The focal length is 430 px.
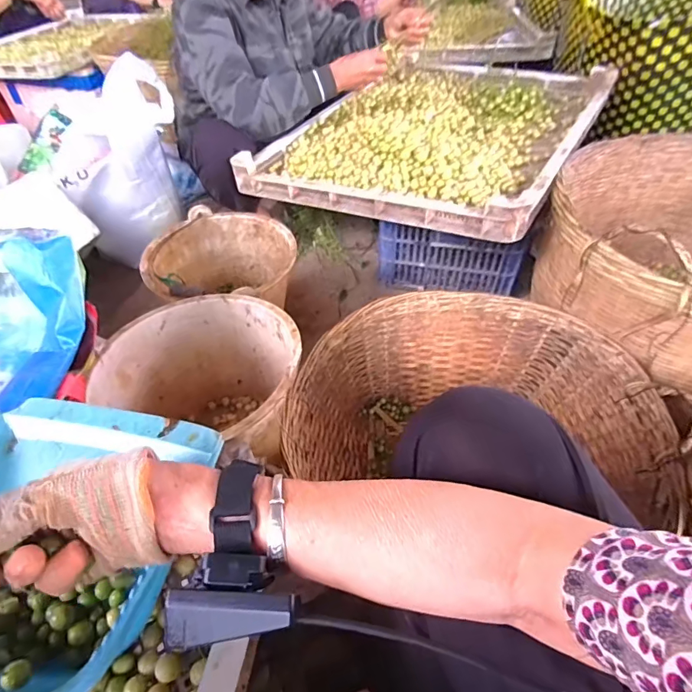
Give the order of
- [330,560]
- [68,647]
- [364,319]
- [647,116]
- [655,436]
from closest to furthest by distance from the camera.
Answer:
[330,560], [68,647], [655,436], [364,319], [647,116]

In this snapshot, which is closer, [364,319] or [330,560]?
[330,560]

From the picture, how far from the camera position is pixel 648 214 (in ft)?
3.344

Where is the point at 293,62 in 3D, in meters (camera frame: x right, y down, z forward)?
(-0.123, -0.641, 1.036)

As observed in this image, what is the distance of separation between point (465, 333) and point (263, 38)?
779 mm

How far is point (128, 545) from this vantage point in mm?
247

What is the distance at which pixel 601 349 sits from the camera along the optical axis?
69.7 cm

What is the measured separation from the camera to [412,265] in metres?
1.056

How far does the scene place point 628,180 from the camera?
3.221 ft

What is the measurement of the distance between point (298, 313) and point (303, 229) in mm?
336

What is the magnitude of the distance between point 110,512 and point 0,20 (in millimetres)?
2470

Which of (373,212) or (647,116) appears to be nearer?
(373,212)

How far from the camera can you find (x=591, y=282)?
670mm

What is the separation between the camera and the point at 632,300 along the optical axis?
2.062 ft

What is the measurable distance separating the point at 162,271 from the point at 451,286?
2.157 feet

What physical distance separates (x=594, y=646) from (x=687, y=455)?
0.459m

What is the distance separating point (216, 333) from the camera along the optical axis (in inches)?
30.44

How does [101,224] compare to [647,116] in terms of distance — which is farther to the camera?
[647,116]

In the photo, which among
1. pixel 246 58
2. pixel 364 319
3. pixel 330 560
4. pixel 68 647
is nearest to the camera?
pixel 330 560

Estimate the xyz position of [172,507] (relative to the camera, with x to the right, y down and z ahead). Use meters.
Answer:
(-0.106, 0.099, 0.249)

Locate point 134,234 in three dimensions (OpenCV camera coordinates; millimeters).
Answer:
(-541, -282, 1097)

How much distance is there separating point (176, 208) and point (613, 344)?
3.392 ft

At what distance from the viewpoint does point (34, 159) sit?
47.78 inches
